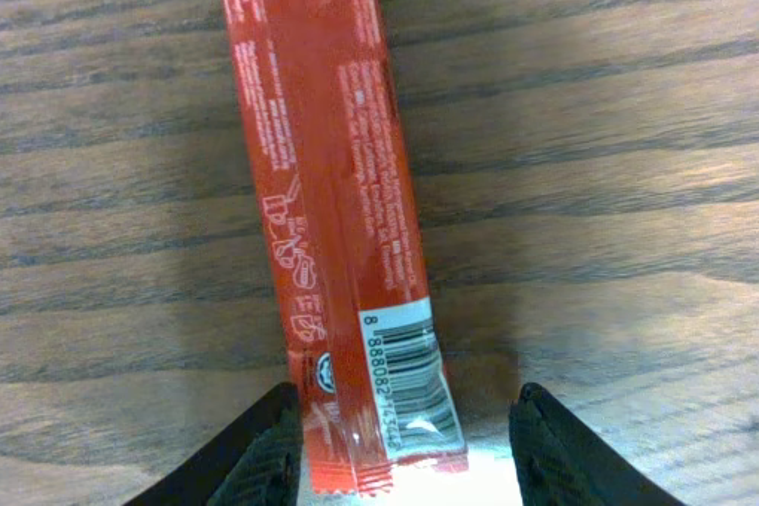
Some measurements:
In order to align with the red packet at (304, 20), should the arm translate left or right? left
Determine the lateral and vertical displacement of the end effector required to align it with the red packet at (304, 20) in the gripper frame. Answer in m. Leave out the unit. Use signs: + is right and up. (-0.016, 0.070)
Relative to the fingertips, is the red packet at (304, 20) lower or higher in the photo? higher
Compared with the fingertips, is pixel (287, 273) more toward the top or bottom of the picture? top
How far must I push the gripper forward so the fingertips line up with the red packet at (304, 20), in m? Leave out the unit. 0.018
